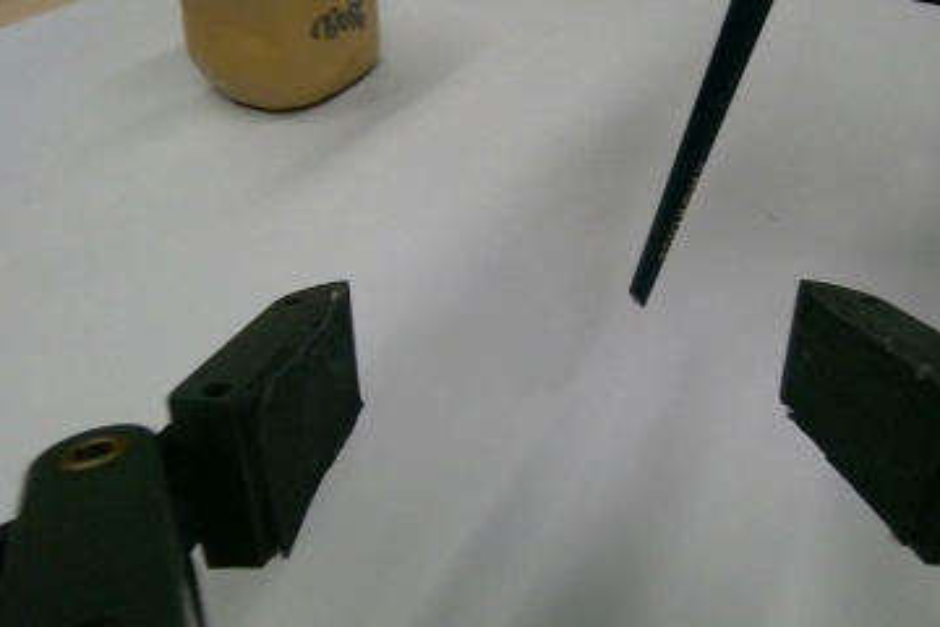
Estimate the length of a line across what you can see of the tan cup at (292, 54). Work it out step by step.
Physical size ~ 7.8 cm
Endpoints: (189, 54), (377, 54)
Apparent size = 377 - 189 = 188 px
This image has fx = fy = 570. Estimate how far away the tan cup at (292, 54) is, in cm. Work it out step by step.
Distance = focal length * physical size / apparent size = 570 * 7.8 / 188 = 23.6 cm
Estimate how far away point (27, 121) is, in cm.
23.6
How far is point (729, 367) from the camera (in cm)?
17.2
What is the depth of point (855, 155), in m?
0.254
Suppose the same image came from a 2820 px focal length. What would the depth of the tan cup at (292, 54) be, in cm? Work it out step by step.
Distance = focal length * physical size / apparent size = 2820 * 7.8 / 188 = 117.0 cm
